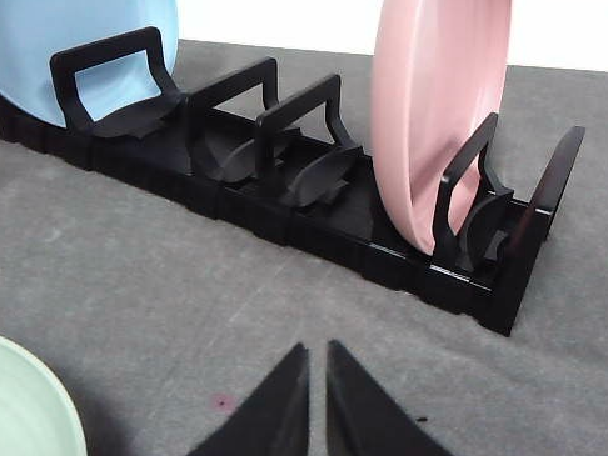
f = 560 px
**Question:** Which one is less deep in the scene, the blue plate at pixel (43, 15) or the pink plate at pixel (443, 79)?
**Answer:** the pink plate

**Question:** Pixel (568, 31) — depth? Round it.
**Answer:** 67 cm

**Question:** How far off is the black dish rack at pixel (280, 196) from whoever took this picture? Round it.
**Answer:** 35 cm

**Question:** depth from camera for pixel (229, 451)
Round it.
**Answer:** 8 cm

**Question:** How far off is pixel (435, 223) from whoever took this picture? Round it.
**Answer:** 30 cm

**Question:** What depth does the camera see pixel (141, 189) at? Round it.
**Answer:** 40 cm

